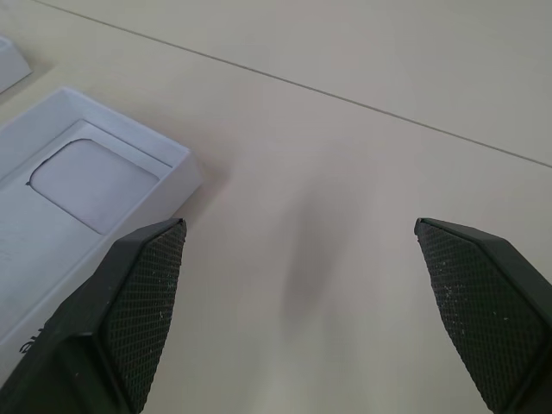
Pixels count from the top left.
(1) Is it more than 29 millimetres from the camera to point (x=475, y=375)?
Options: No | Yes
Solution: Yes
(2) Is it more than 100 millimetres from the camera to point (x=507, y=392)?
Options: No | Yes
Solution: No
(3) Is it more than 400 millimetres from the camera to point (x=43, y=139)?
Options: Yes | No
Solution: No
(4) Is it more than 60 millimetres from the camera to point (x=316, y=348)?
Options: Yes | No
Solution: Yes
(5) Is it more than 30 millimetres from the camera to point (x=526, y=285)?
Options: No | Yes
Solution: Yes
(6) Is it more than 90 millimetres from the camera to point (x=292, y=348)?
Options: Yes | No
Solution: Yes
